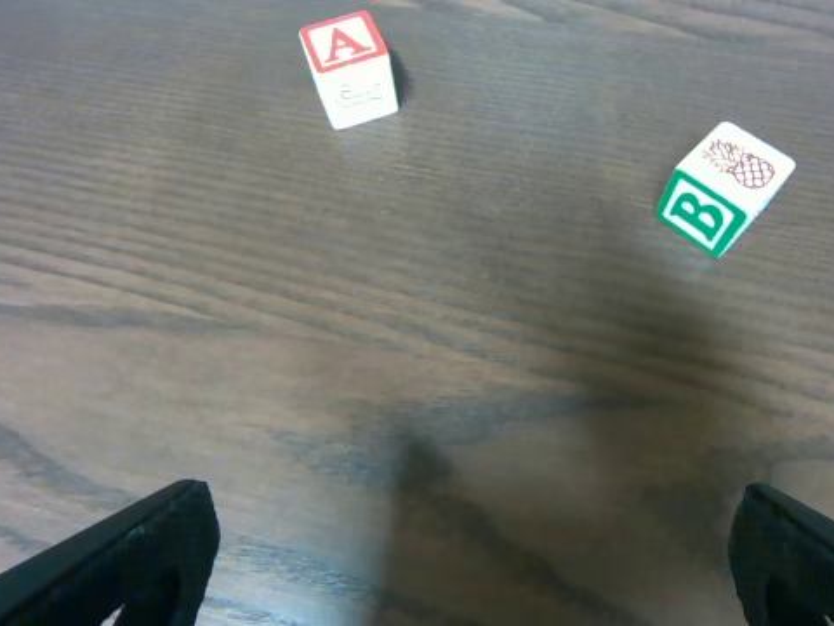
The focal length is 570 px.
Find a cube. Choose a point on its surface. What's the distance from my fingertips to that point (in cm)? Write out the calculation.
Where the fingertips would meet: at (462, 513), depth ~ 9.5 cm
Cube: at (732, 173), depth ~ 19.2 cm
Forward = object depth - fingertip depth = 19.2 - 9.5 = 9.7 cm
Right of the fingertips ~ 9.1 cm
Down from the fingertips ~ -8.2 cm
Total distance = sqrt(forward**2 + right**2 + down**2) = sqrt(9.7**2 + 9.1**2 + (-8.2)**2) = 15.6 cm
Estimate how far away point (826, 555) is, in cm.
7.1
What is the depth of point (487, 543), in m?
0.172
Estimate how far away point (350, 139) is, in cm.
24.3
